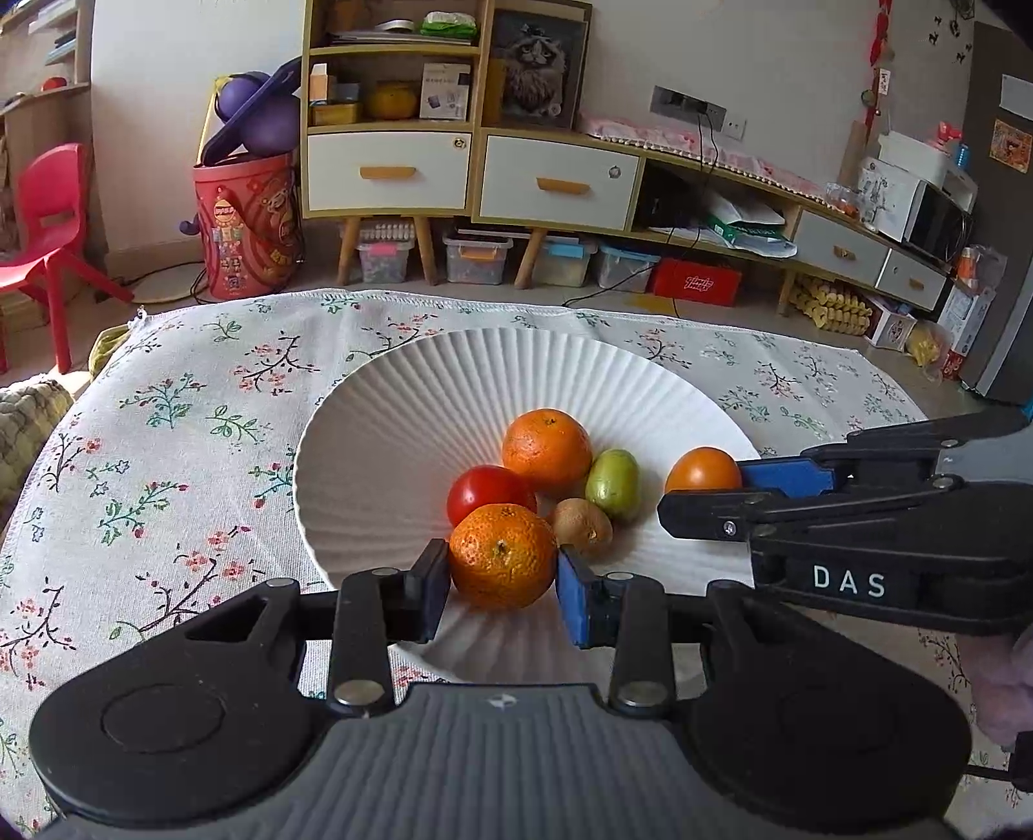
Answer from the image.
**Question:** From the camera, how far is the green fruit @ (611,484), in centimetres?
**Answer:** That's 20.7 centimetres.

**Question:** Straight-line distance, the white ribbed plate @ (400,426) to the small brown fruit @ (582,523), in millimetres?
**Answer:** Around 96 millimetres.

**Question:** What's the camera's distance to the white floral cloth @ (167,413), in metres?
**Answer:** The depth is 0.233 metres.

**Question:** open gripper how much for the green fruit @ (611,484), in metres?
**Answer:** Something like 0.025 metres.

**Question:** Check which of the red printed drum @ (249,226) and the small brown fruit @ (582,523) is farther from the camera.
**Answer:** That would be the red printed drum.

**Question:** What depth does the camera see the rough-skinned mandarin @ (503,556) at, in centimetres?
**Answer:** I'd say 14.1 centimetres.

